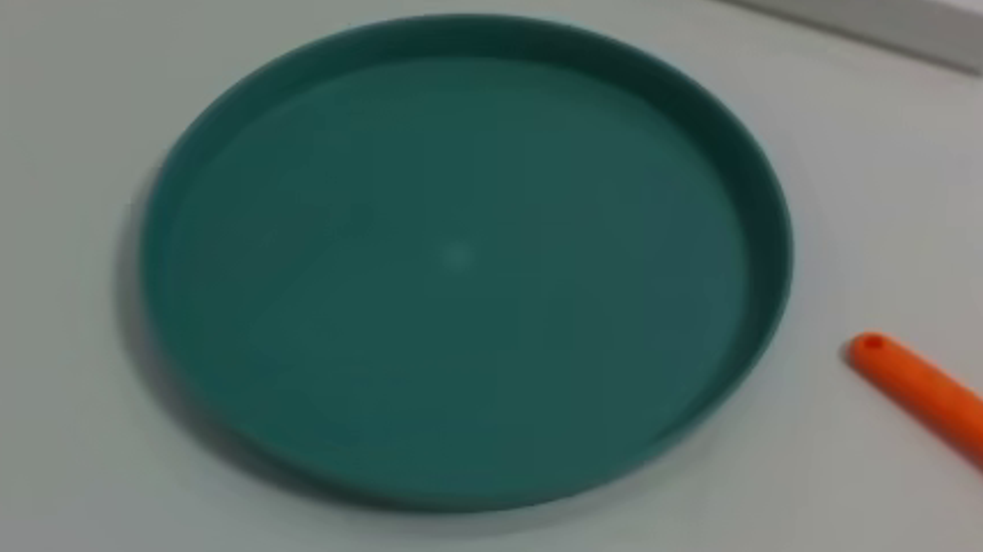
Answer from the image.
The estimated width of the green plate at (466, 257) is 9 inches.
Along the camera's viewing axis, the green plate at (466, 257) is 20 inches out.
